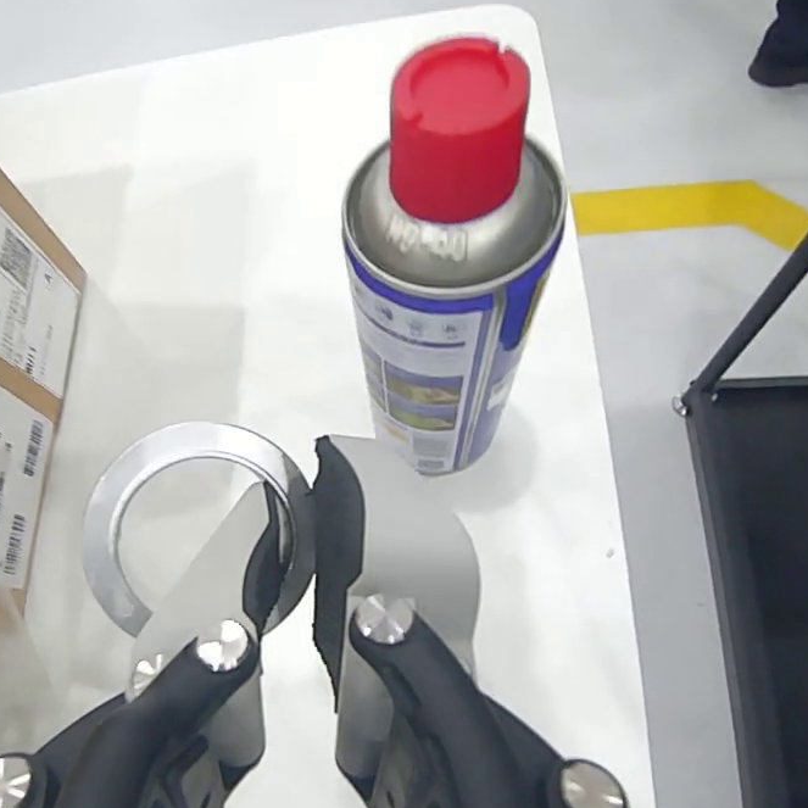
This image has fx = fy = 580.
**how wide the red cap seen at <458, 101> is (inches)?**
My estimate is 1.2 inches.

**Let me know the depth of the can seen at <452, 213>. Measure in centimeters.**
Somewhere near 14.2 centimeters.

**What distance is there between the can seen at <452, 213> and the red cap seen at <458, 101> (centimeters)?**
The distance is about 2.4 centimeters.

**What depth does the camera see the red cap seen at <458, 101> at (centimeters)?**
About 12.5 centimeters.

